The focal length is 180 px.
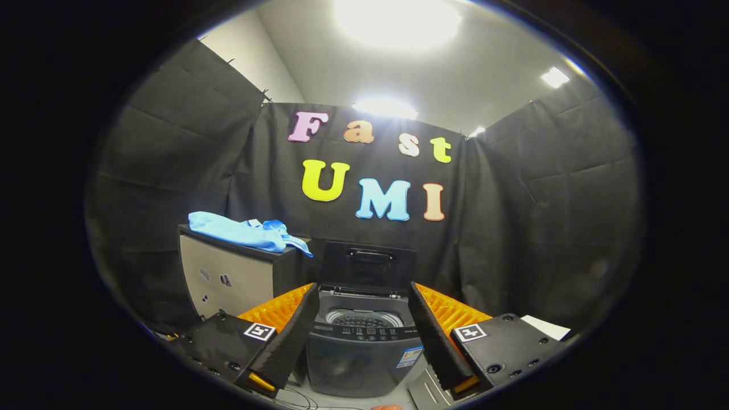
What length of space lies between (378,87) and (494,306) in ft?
9.792

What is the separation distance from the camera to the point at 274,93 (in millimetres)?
1502

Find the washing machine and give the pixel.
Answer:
(364,353)

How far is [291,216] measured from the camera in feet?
3.702

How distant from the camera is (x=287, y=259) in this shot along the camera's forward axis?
43.5 centimetres

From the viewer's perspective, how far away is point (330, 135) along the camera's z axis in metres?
1.254

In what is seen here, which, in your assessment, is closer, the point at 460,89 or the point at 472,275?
the point at 472,275

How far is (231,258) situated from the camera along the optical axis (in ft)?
1.151

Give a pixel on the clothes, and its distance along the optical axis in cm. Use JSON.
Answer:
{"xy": [245, 230], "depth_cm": 44.0}

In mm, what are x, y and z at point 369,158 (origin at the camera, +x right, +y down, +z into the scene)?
(1, -400, 1264)

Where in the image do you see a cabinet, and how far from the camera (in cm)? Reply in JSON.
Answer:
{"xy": [228, 279], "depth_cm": 34.3}

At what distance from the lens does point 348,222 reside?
1.199 m

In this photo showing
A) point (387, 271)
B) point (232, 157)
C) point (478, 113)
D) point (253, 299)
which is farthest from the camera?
point (478, 113)

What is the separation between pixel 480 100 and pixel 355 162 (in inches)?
88.04

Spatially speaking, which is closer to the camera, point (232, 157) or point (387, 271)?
point (387, 271)

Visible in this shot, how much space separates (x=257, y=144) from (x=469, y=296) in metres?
1.884

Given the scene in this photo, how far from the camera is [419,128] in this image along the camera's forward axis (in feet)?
4.310

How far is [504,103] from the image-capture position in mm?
1639

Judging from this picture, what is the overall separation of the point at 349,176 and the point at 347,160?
143 mm

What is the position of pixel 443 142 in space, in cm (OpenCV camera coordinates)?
(58.8, -59.2, 130.1)
